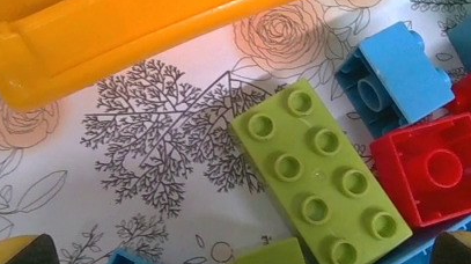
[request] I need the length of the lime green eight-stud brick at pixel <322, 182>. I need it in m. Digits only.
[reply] 0.063
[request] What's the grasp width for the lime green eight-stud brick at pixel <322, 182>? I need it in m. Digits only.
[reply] 0.031
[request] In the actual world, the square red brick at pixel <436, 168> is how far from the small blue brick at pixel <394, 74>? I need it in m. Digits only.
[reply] 0.035
